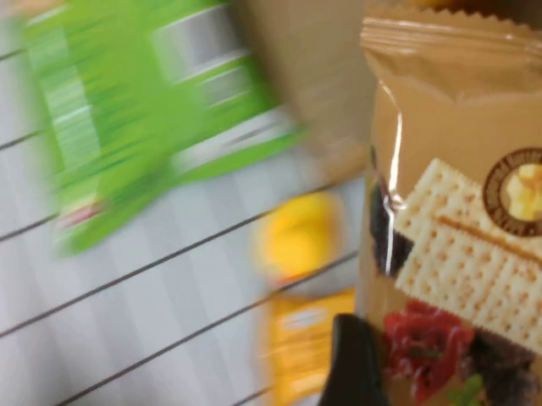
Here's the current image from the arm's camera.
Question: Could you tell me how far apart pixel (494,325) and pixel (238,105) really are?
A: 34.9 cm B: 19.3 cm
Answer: B

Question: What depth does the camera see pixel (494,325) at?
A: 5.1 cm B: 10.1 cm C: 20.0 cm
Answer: B

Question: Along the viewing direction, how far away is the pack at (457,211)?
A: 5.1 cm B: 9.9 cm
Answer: B

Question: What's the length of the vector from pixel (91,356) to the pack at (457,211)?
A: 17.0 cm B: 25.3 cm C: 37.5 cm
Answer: B

